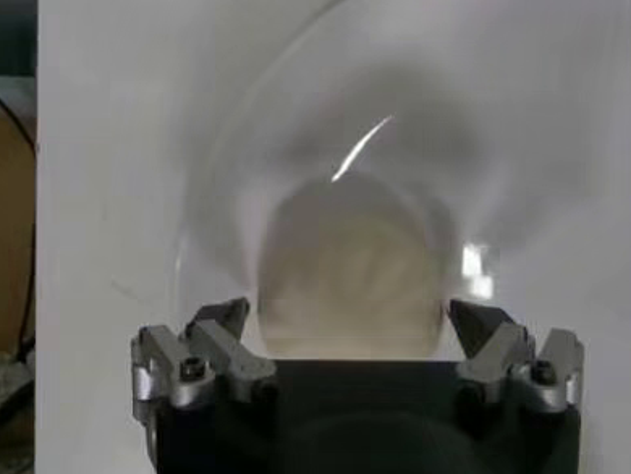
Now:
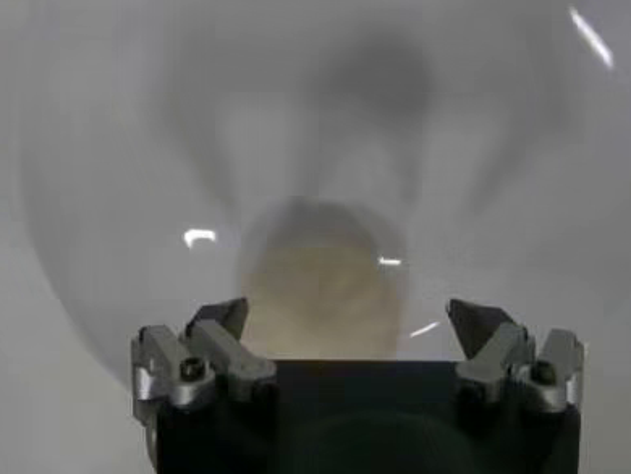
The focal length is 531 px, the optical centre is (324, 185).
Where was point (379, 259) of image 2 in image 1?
hidden
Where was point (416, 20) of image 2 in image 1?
[604, 161]
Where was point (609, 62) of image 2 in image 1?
out of view
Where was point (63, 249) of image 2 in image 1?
hidden
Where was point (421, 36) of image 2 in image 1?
[610, 179]
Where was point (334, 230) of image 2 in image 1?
hidden
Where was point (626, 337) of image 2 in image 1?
out of view
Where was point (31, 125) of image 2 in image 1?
[189, 293]
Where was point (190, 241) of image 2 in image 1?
hidden
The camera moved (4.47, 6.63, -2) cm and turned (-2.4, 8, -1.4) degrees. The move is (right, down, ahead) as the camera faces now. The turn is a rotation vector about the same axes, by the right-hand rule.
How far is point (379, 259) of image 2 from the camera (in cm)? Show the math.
Match in image 1: hidden, so can't triangulate
Estimated depth ≈ 28.7 cm
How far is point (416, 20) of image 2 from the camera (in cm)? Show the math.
Match in image 1: (604, 161)
Lens distortion: small
With the camera's turn undone = (604, 161) rotated by (2.4, -8, 1.4) degrees = (516, 146)
Parallax in y = 146 - 20 = 126 px
Pixels from centre = 146 - 185 = -39 px
Depth = (focal length * move down - pixels from centre * move ahead) / parallax = (531 * 6.63 - (-39) * (-2)) / 126 = (3520.53 - 78) / 126 = 3442.53 / 126 = 27.3 cm
